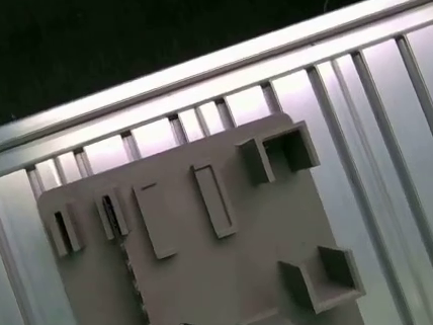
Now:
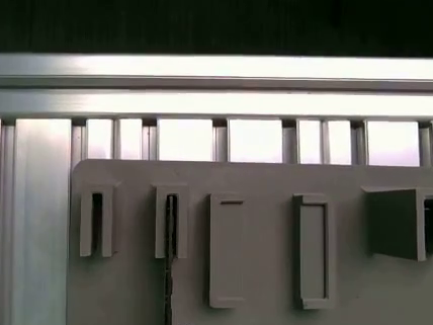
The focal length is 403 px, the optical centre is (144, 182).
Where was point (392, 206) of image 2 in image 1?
[251, 151]
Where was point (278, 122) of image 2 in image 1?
[165, 119]
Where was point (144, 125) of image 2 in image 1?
[75, 153]
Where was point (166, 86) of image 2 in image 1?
[80, 122]
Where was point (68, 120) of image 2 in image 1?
[23, 170]
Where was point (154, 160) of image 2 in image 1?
[90, 176]
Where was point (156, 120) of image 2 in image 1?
[82, 148]
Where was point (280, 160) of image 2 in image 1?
[175, 145]
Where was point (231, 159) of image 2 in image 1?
[142, 156]
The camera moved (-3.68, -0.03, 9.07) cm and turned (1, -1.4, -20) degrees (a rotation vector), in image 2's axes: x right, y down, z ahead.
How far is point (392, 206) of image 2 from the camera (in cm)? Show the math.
Match in image 1: (251, 151)
Lens distortion: small
Without the rotation = (251, 151) rotated by (-1, 1.4, 20) degrees = (264, 198)
Shift in x = 264 − 392 = -128 px
Pixels from centre = 264 − 144 = 120 px
Depth = (focal length × move right − pixels from centre × move ahead) ÷ shift = (403 × (-3.68) − 120 × 9.07) ÷ (-128) = (-1483.04 − 1088.4) ÷ (-128) = -2571.44 ÷ (-128) = 20.1 cm
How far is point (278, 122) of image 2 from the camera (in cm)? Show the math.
Match in image 1: (165, 119)
Lens distortion: small
Without the rotation = (165, 119) rotated by (-1, 1.4, 20) degrees = (194, 139)
Shift in x = 194 − 278 = -84 px
Pixels from centre = 194 − 144 = 50 px
Depth = (focal length × move right − pixels from centre × move ahead) ÷ shift = (403 × (-3.68) − 50 × 9.07) ÷ (-84) = (-1483.04 − 453.5) ÷ (-84) = -1936.54 ÷ (-84) = 23.1 cm
